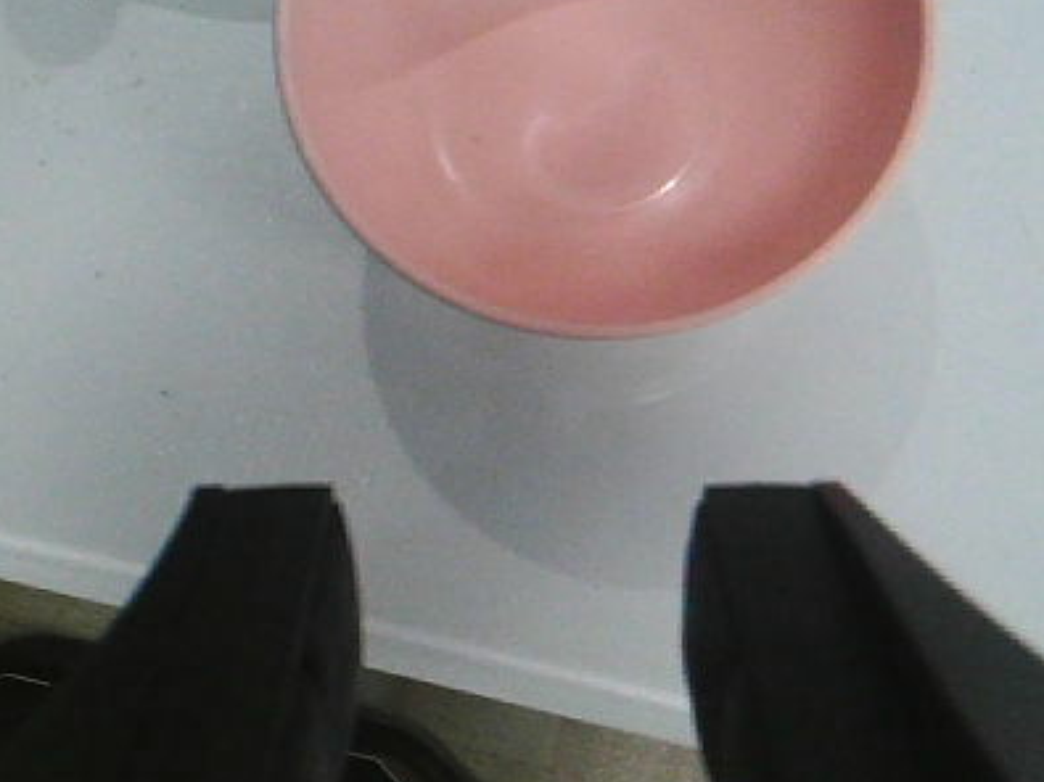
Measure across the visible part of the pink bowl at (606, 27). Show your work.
True span ≈ 13.4 cm
Edges: (278, 31), (926, 31)
Span in pixels = 926 − 278 = 648 px
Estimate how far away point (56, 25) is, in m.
0.336
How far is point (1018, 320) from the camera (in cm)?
30.5
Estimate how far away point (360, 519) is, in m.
0.303
